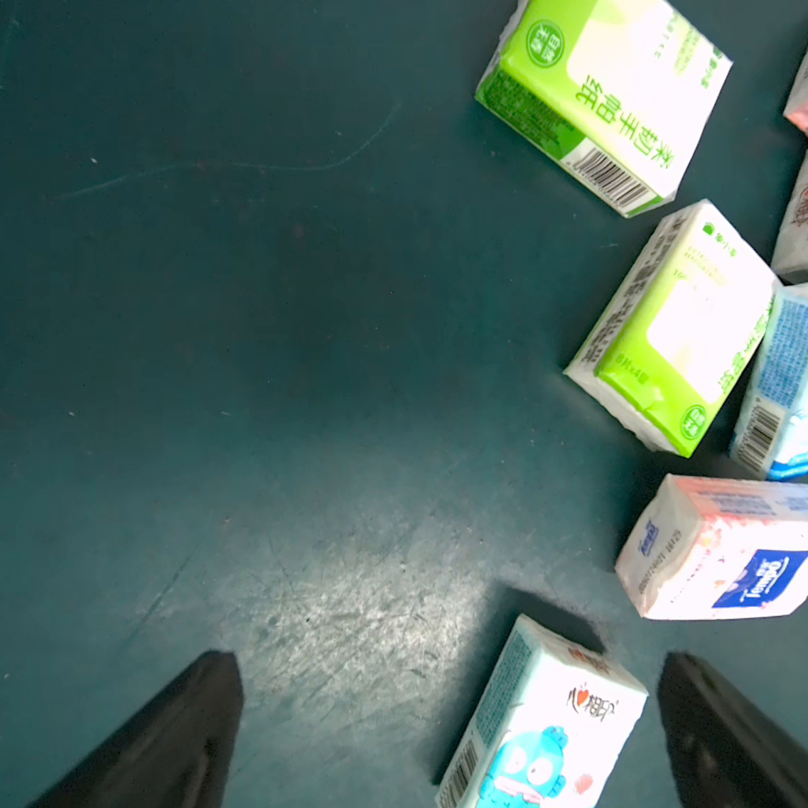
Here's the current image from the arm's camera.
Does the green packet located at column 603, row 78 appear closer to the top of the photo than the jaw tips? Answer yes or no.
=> Yes.
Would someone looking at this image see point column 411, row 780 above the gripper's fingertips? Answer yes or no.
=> No.
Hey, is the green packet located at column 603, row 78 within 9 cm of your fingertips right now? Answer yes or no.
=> No.
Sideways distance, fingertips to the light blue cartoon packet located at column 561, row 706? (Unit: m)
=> Right 0.038 m.
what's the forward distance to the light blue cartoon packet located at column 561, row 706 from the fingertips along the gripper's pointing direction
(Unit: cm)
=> About 4.5 cm.
